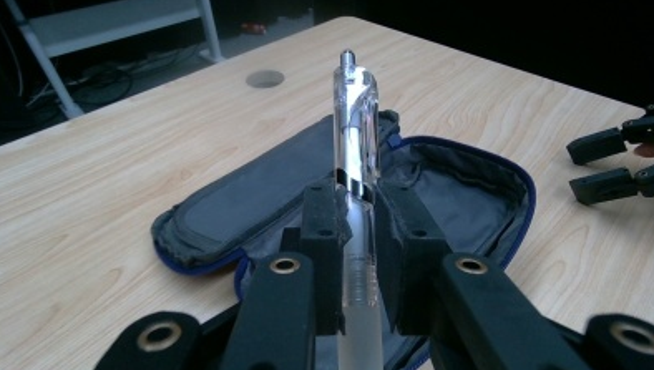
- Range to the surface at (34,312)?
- 23.6 cm.
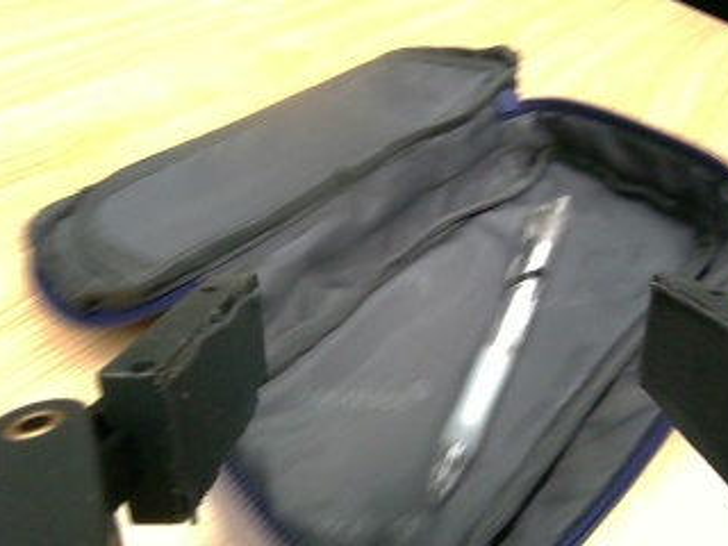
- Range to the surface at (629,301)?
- 19.0 cm.
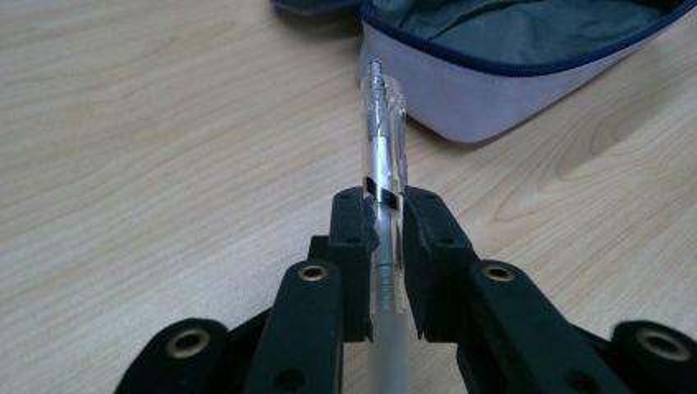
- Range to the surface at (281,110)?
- 20.2 cm.
